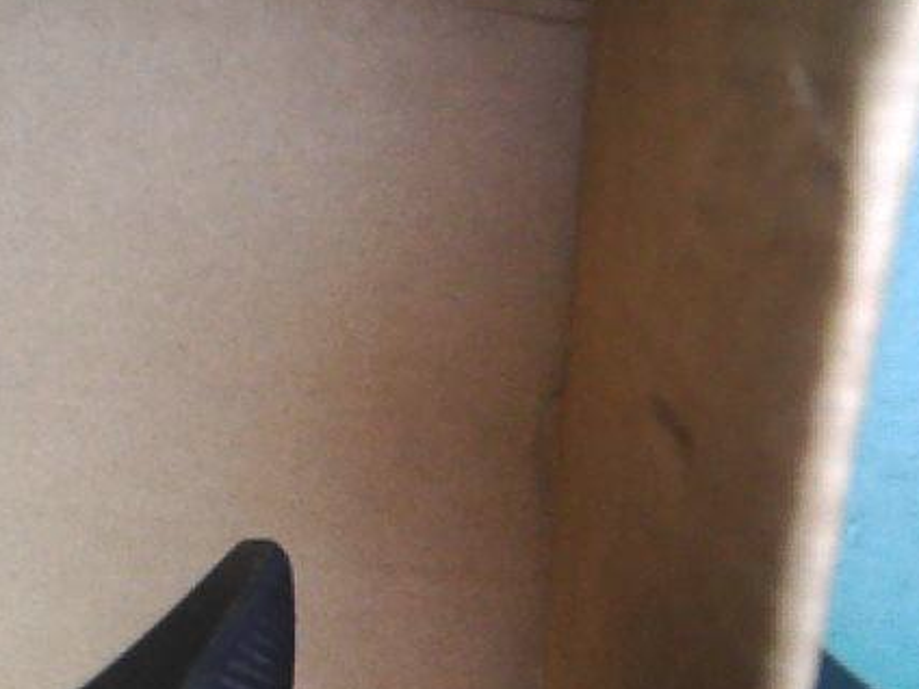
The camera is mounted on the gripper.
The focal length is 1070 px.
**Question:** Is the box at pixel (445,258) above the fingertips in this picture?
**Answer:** yes

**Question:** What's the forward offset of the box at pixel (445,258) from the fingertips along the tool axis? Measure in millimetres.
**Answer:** roughly 56 millimetres

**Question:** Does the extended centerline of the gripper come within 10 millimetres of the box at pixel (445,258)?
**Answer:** no

